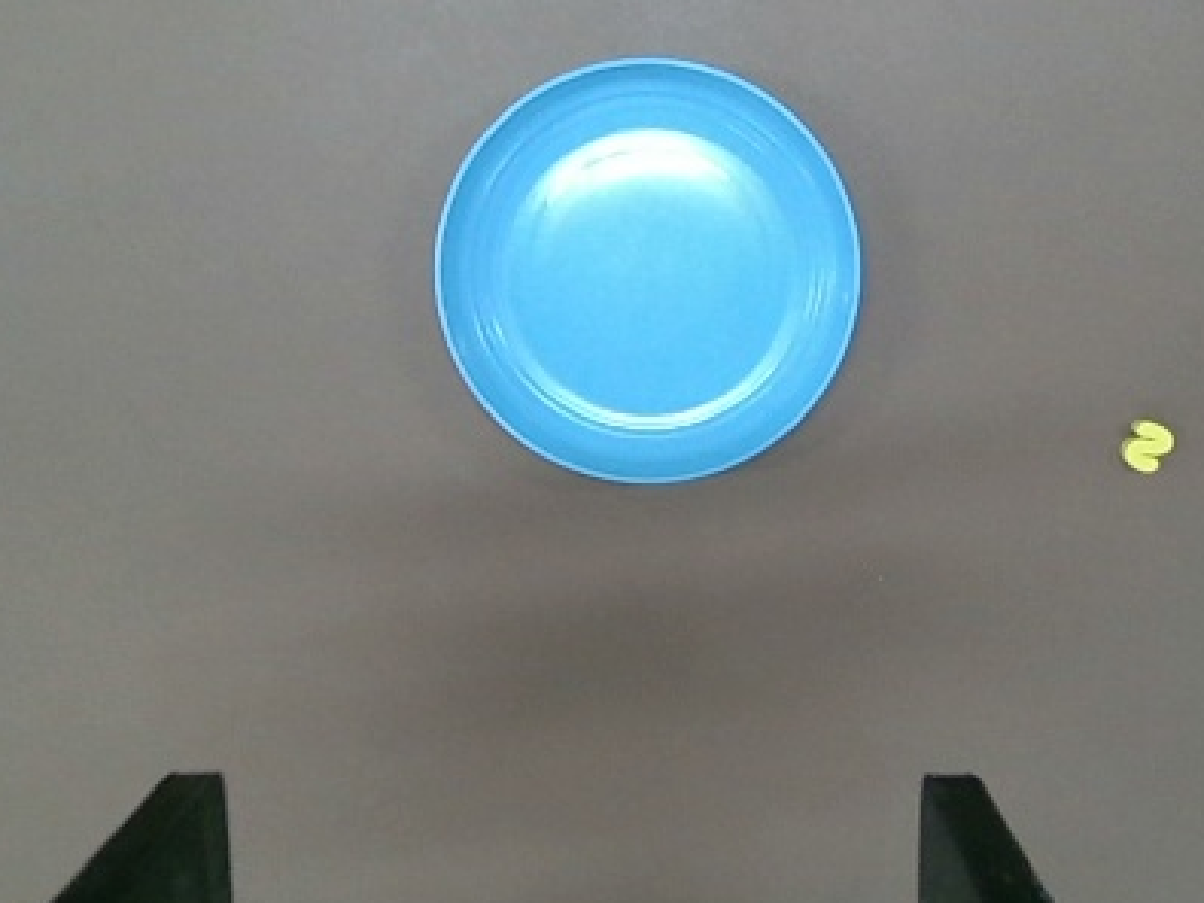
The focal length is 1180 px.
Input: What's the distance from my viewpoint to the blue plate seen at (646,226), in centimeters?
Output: approx. 56.0 cm
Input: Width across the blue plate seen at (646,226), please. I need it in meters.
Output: approx. 0.194 m
